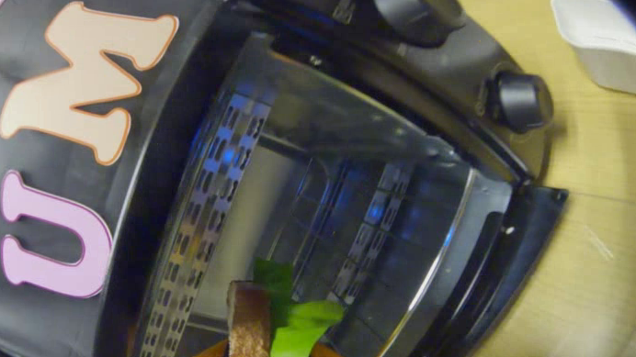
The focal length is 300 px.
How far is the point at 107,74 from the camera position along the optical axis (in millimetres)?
425

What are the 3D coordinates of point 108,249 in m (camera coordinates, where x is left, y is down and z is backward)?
(0.397, 0.145, -0.460)

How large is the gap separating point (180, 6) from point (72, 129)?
355 mm

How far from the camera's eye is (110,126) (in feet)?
1.44

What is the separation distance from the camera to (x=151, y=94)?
0.47 m

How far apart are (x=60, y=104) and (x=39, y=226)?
28.1 centimetres

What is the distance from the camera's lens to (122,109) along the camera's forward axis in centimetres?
44.5

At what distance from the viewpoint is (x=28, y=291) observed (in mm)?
386

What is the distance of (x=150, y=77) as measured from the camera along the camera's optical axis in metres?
0.46

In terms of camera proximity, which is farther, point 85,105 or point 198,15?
point 198,15

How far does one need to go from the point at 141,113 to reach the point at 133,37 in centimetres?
19.1

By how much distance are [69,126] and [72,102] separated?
0.174ft

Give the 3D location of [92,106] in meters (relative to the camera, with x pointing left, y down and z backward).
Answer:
(0.390, -0.169, -0.418)

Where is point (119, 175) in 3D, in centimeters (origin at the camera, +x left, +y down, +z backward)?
(34.9, -1.8, -45.6)

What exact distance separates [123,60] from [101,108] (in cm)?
11.7

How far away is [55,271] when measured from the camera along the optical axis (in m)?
0.41

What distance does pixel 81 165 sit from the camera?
0.42m

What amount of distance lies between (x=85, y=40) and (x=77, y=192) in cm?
35.2

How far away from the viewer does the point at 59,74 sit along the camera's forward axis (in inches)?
14.90
